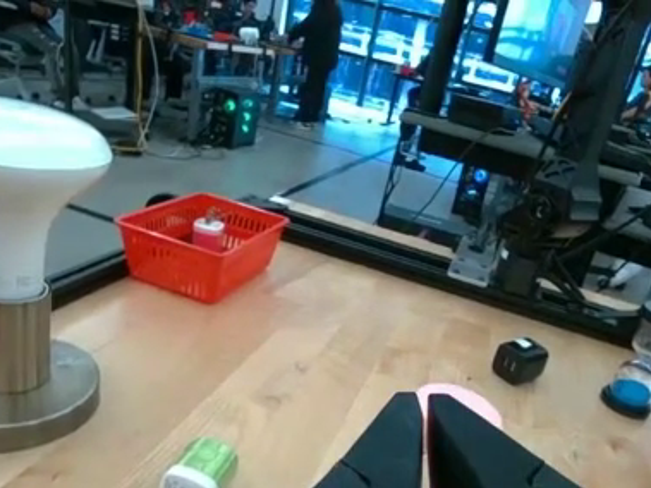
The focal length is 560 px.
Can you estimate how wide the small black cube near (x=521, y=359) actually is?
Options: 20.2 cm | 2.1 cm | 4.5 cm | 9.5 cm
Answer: 4.5 cm
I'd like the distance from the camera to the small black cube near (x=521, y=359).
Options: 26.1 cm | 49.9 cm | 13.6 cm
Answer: 49.9 cm
